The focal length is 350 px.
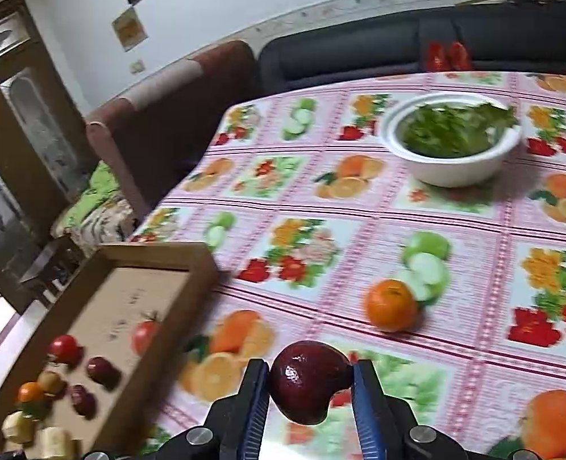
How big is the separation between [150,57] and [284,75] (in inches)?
49.52

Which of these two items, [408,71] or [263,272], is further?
[408,71]

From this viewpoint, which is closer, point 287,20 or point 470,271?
point 470,271

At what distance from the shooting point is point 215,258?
0.374 metres

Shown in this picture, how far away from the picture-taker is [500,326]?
0.193 metres

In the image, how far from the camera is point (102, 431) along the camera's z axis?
0.198 metres

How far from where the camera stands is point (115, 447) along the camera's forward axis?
0.684ft

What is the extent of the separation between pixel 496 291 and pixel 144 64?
2.689m

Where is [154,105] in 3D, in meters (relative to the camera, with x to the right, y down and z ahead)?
(-0.546, -0.543, 1.362)

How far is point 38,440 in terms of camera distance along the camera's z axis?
24.0 centimetres

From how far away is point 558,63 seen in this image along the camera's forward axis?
87.7 cm

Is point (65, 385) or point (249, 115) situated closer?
point (65, 385)

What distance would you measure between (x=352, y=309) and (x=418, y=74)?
38.7 centimetres

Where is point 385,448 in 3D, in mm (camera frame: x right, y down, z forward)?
(24, 50, 67)

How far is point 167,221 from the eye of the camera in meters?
0.489

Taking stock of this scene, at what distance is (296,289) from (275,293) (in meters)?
0.019

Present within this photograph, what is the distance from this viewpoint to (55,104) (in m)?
2.648

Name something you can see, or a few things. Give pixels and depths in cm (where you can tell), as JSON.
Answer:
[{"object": "white bowl", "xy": [455, 156]}, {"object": "dark red fruit", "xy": [309, 383], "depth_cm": 10.3}]
